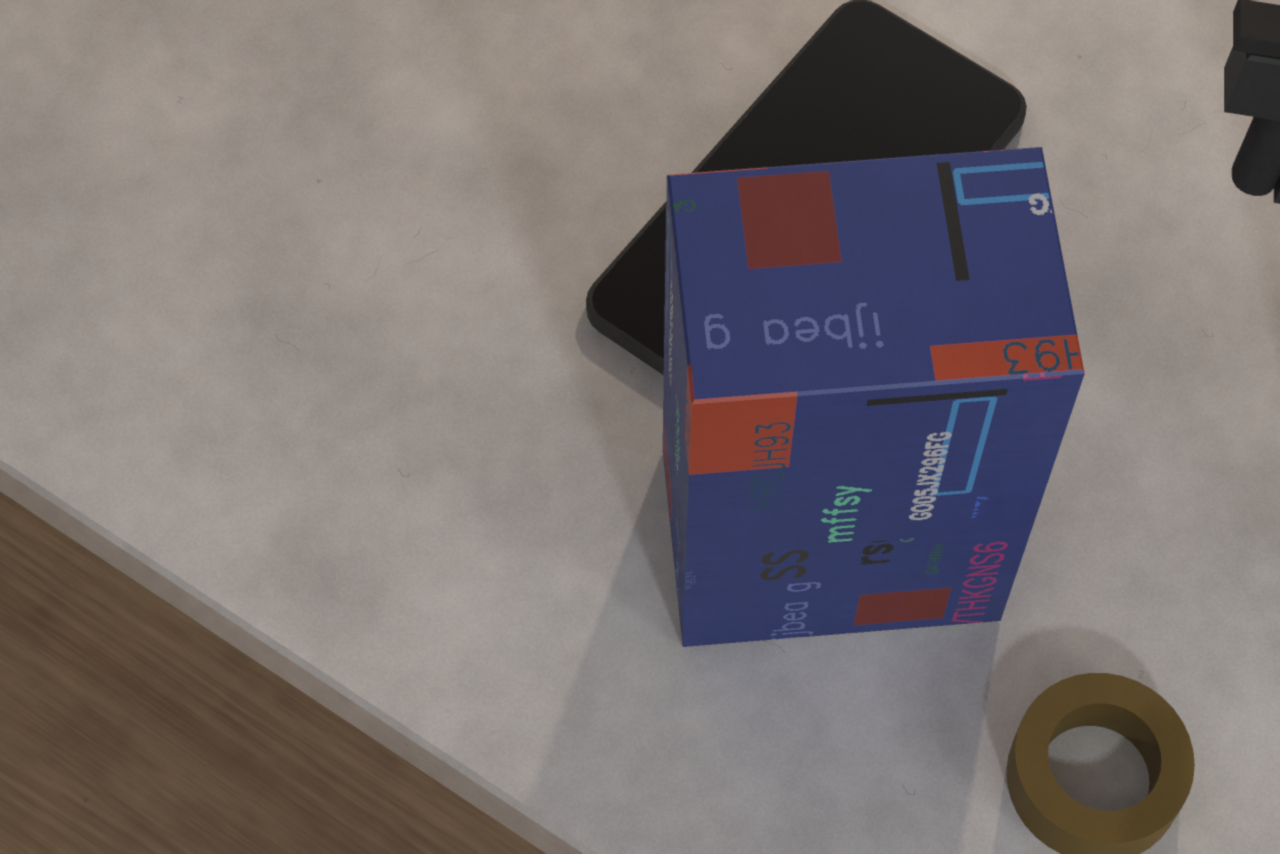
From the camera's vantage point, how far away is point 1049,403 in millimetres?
614

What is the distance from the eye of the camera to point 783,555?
2.244 feet

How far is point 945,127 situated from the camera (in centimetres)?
81.2

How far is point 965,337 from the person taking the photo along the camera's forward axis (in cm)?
60.4

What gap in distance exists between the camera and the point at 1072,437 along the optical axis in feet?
2.53

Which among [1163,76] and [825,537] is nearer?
[825,537]

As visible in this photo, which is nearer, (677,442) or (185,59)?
(677,442)

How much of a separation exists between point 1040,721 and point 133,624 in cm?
90.3

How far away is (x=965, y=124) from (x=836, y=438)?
224 millimetres

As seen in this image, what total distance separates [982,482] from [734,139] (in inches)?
7.88

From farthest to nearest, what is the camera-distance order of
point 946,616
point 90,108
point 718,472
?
point 90,108 > point 946,616 > point 718,472

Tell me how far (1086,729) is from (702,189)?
0.705 feet

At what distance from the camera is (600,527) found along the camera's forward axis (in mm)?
757

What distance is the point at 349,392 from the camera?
77.8cm

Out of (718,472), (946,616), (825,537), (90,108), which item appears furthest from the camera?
(90,108)

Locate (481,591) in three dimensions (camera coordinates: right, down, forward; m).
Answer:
(-0.048, 0.049, 0.748)

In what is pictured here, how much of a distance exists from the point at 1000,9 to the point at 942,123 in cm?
5.7

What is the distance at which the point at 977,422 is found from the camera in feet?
2.03

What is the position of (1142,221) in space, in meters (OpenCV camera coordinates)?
(0.163, -0.067, 0.805)

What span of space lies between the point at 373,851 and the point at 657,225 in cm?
73.6

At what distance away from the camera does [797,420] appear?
2.001 ft

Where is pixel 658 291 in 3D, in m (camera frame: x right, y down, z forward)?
(0.006, -0.043, 0.785)
